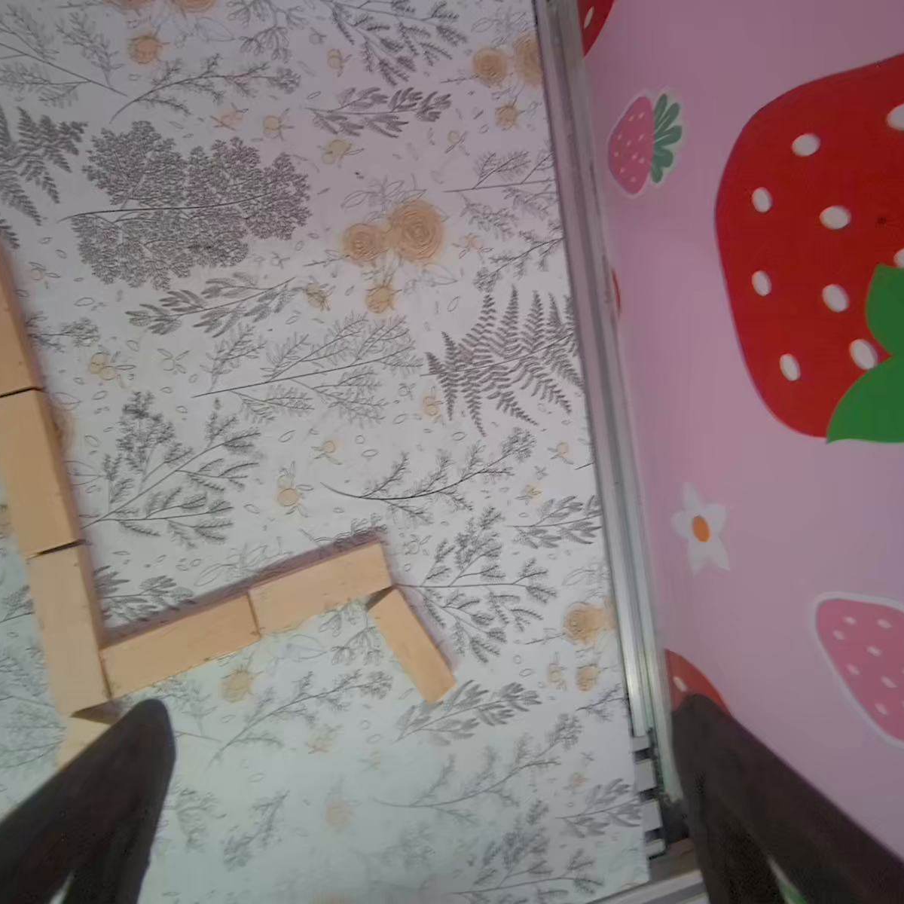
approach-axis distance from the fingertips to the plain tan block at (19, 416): 21.7 cm
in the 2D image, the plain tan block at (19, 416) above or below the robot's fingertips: above
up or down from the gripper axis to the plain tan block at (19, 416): down
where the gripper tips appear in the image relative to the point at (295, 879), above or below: above
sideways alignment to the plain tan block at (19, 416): left 24.6 cm
